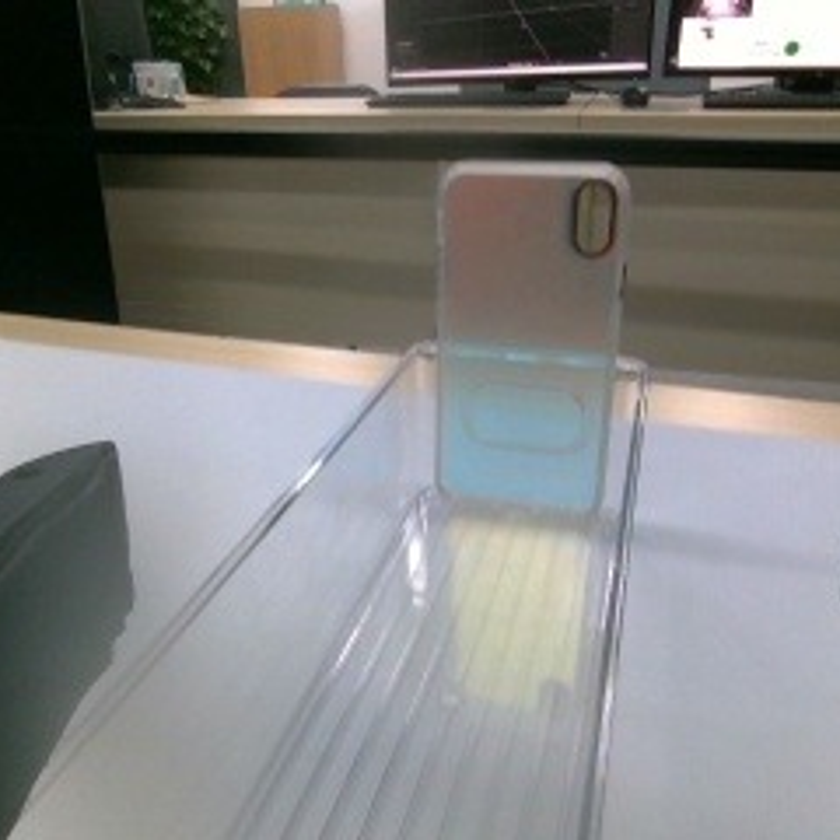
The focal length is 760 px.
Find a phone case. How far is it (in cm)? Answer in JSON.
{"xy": [537, 218], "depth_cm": 29.2}
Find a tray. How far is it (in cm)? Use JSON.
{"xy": [365, 694], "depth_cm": 24.8}
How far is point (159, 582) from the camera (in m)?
0.304
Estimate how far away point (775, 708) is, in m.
0.238
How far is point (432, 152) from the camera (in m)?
1.102
